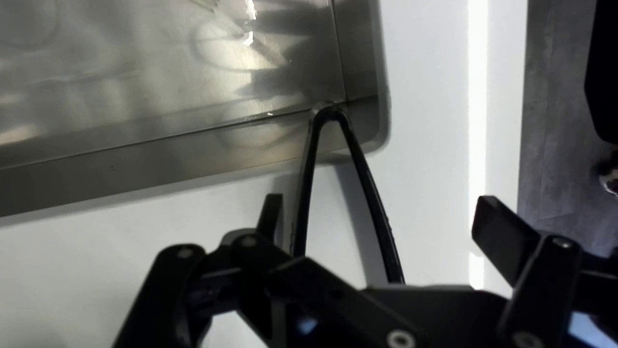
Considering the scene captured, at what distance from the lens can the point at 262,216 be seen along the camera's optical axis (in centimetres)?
13.3

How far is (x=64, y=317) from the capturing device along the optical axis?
0.798 feet

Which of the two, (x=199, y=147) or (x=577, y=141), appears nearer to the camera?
(x=199, y=147)

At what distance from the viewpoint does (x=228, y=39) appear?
0.351 metres

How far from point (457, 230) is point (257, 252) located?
0.184 m

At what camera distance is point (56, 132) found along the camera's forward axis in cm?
37.0

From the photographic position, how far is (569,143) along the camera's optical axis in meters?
1.215

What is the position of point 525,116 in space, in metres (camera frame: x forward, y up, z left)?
(1.168, 0.196, -0.704)

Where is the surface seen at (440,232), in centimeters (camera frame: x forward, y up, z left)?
(24.8, -3.9, -9.0)

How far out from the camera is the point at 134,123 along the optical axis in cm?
37.5

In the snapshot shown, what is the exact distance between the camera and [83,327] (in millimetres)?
248

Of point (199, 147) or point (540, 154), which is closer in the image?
point (199, 147)

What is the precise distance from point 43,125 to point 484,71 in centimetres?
40.9

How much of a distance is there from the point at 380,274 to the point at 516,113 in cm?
14.0

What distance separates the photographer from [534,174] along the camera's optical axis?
125.4 cm

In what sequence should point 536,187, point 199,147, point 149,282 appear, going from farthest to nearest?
point 536,187 > point 199,147 > point 149,282

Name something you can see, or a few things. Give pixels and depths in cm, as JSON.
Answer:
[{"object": "steel sink", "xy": [183, 159], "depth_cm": 28.2}]

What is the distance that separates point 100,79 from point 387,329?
38.4 centimetres
